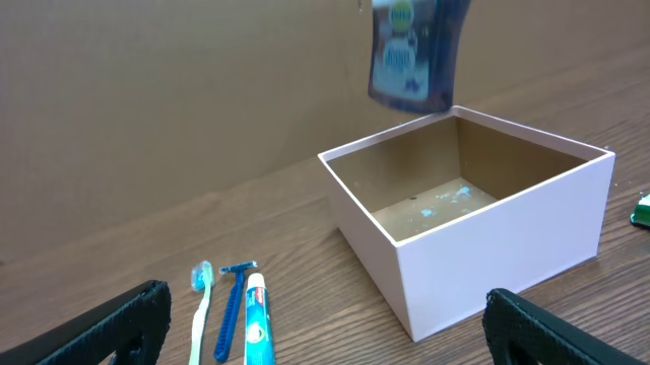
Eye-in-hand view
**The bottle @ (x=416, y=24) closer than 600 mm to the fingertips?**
Yes

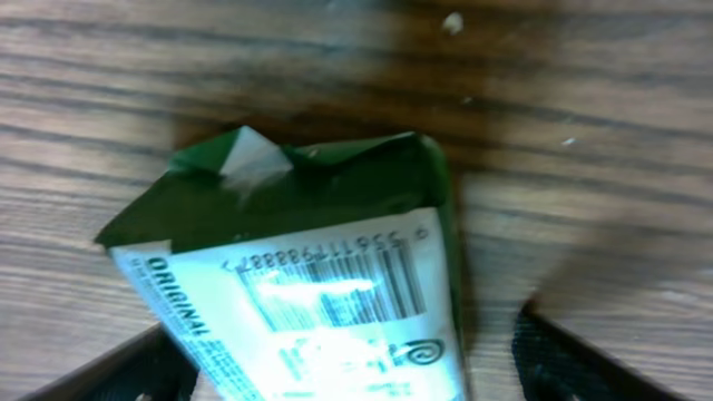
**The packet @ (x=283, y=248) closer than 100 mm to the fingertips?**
Yes

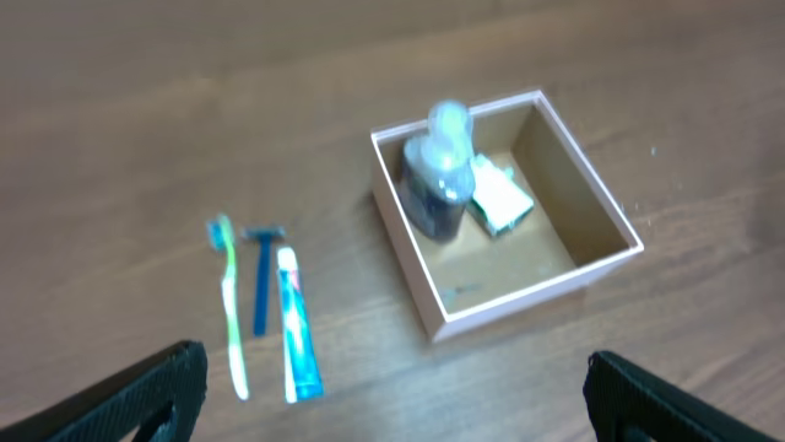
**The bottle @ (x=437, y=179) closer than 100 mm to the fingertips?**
No

